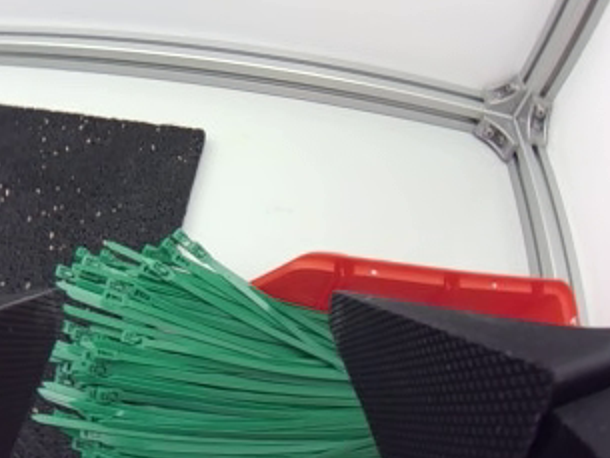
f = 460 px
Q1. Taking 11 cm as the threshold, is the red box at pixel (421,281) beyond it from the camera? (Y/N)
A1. Y

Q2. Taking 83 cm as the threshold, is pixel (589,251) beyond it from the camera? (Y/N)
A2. N

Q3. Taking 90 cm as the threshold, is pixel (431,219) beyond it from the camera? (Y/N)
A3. N

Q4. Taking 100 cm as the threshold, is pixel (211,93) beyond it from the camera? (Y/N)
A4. N

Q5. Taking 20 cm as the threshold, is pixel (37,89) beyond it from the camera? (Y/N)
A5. Y

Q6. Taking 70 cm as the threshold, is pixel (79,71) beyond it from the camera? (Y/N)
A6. N

